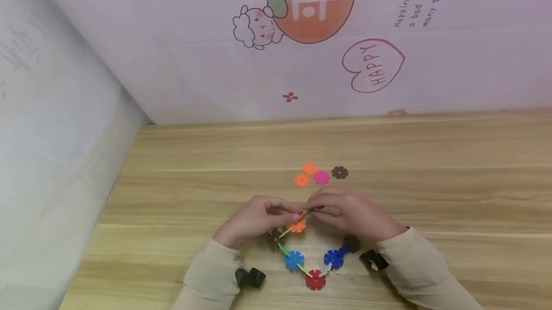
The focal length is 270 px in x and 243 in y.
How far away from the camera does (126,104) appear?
62.7 cm

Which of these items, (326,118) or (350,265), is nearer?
(350,265)

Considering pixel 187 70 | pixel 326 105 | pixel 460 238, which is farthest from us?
pixel 326 105

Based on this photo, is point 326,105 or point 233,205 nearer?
point 233,205

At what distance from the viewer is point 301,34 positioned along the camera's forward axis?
0.46 metres

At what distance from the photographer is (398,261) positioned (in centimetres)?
36.6

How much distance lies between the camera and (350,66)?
521 mm

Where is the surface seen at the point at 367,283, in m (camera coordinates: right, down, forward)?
(0.147, 0.230, 0.437)

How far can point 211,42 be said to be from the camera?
48.9 cm

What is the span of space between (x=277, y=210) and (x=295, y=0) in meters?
0.37

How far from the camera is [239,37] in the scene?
0.47 meters

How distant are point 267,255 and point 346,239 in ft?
0.47

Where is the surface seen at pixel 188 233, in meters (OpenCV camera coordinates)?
(-0.170, 0.170, 0.509)

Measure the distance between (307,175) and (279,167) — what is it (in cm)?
6.3

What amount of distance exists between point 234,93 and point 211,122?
12.4cm

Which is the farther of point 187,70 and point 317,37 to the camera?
point 187,70

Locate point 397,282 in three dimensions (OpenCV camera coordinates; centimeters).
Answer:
(16.9, 19.8, 38.0)

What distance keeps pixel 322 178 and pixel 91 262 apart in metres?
0.48

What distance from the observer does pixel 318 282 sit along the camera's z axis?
431 mm

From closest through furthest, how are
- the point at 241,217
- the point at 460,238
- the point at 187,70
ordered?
the point at 241,217 < the point at 460,238 < the point at 187,70

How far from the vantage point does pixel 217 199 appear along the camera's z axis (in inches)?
21.44

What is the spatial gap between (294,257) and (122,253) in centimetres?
32.9

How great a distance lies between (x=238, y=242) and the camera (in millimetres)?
408
